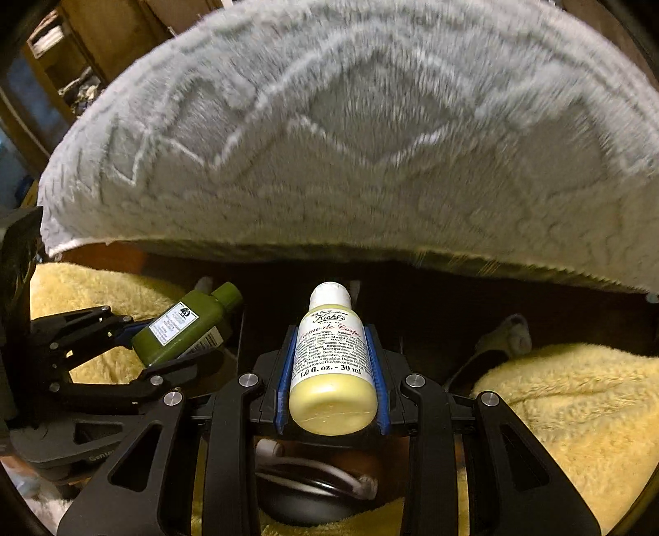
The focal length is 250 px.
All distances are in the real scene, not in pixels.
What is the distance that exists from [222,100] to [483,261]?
9.08 inches

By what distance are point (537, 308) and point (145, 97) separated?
66.2 cm

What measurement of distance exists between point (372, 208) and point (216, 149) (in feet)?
0.328

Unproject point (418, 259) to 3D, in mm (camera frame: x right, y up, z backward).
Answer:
(84, 12, -229)

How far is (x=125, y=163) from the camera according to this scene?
0.141 m

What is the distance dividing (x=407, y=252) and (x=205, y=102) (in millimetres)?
187

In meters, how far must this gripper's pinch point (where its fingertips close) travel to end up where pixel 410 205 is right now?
0.086

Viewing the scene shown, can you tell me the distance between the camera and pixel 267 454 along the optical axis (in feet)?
1.265

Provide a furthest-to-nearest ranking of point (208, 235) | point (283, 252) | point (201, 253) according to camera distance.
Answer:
point (201, 253)
point (283, 252)
point (208, 235)

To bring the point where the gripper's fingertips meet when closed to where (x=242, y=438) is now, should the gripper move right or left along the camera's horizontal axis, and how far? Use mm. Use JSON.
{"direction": "left", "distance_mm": 24}

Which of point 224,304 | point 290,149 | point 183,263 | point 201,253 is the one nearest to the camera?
point 290,149

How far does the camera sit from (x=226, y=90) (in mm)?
97

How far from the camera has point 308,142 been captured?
0.111 meters

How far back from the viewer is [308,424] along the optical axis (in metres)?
0.076

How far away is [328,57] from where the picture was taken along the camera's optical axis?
0.079m

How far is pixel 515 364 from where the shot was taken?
0.232 metres

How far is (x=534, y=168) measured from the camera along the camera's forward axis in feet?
0.269

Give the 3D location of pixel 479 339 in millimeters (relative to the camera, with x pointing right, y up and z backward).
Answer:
(283, -128, -407)

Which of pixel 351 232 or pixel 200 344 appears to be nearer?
pixel 200 344

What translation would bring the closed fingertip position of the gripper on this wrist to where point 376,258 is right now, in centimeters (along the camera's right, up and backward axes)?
(4.5, 4.9, -11.1)

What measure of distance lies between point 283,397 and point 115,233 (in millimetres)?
320

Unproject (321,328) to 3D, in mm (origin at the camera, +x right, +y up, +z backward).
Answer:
(-3, -23, -100)

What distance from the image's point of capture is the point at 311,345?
0.303 ft

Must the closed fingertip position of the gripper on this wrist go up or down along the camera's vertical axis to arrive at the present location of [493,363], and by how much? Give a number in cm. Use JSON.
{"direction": "down", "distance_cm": 12.1}

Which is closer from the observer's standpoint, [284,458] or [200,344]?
[200,344]

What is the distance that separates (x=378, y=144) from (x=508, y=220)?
0.089 metres

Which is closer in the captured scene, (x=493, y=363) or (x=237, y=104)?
(x=237, y=104)
